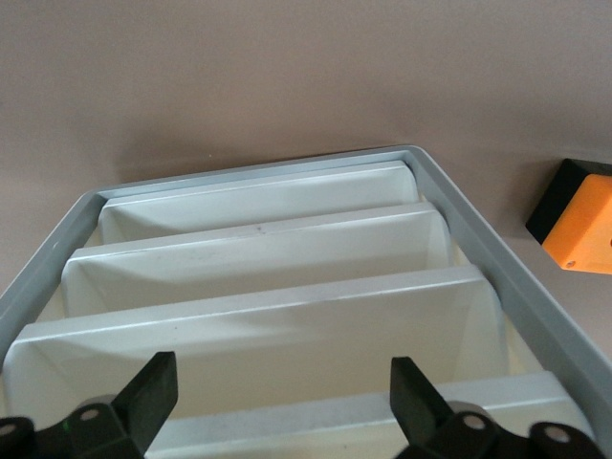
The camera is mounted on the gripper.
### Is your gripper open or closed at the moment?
It's open

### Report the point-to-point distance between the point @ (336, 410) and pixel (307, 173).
20.1 cm

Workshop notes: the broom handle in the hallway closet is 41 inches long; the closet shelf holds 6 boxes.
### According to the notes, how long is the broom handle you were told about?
41 inches

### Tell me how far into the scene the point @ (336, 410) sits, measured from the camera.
14.6 cm

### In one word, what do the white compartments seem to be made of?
Plastic

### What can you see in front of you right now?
I see a grey-rimmed container holding a row of white compartments, with an orange and black object off to the right and my two black gripper fingers at the bottom.

